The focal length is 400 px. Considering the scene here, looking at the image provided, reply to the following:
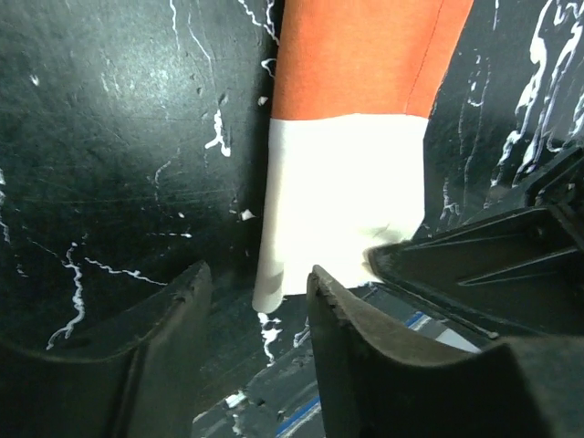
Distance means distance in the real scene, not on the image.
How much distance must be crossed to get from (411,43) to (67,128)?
0.125 m

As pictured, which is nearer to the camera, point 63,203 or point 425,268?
point 63,203

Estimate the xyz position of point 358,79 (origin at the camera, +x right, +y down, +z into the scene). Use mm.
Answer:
(24, -50, 145)

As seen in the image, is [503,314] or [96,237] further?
[503,314]

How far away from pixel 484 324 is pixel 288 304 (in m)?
0.085

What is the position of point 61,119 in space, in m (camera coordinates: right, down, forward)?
(-0.059, -0.025, 0.096)

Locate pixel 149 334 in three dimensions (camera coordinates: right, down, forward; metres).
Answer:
(-0.029, 0.023, 0.077)

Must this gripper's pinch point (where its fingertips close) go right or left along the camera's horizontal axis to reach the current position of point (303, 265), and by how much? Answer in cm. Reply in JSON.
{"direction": "right", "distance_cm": 1.9}

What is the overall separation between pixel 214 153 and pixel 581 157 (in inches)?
14.93

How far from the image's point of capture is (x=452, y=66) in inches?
7.67

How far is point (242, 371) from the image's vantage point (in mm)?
194

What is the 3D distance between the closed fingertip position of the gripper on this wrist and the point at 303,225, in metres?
0.027

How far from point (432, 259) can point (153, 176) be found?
0.408 ft

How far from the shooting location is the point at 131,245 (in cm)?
12.4

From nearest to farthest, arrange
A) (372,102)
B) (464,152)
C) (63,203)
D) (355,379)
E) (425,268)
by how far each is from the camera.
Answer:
(355,379) < (63,203) < (372,102) < (425,268) < (464,152)

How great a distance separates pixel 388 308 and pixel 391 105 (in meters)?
0.157

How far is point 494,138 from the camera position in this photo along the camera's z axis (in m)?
0.258

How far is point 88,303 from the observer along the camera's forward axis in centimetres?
12.2

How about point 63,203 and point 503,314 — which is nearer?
point 63,203

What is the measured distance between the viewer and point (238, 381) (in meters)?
0.196

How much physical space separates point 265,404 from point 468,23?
0.732ft

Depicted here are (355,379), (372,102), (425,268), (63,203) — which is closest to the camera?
(355,379)

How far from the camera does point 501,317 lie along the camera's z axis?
0.159 m

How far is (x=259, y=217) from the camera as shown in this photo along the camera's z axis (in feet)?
0.511

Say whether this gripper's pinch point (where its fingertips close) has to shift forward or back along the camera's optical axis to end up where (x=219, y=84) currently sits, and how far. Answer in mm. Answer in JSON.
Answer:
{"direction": "back", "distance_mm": 28}

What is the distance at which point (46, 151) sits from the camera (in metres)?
0.096

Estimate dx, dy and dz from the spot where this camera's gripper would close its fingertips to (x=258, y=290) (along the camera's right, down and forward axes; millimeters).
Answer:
(0, 11, 16)
